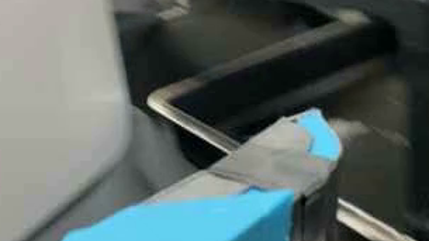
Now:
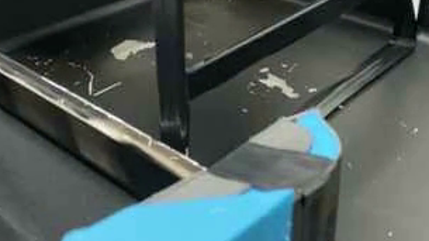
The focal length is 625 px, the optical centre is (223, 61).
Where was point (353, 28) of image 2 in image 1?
out of view
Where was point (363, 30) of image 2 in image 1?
out of view
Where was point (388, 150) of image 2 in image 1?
out of view
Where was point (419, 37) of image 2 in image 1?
out of view
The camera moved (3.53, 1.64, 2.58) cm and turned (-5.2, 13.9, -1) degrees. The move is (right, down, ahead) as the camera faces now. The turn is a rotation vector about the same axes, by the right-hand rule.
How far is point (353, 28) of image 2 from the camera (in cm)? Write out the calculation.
Match in image 1: out of view, so can't triangulate
Estimated depth ≈ 45.5 cm
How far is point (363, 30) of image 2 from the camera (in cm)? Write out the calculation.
Match in image 1: out of view, so can't triangulate
Estimated depth ≈ 45.3 cm
